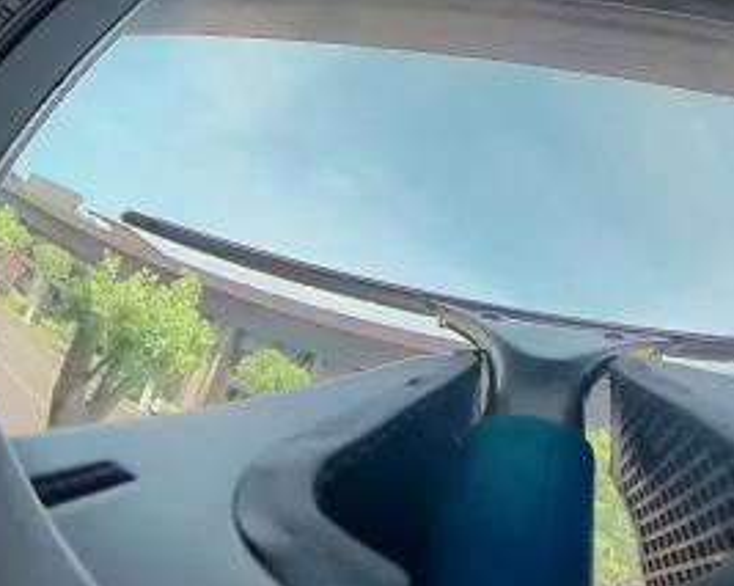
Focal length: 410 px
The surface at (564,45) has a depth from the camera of 26 centimeters.
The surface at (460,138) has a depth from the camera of 28 centimeters.
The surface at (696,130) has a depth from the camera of 21 centimeters.
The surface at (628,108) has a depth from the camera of 23 centimeters.
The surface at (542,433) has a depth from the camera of 9 centimeters.
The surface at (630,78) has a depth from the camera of 23 centimeters.
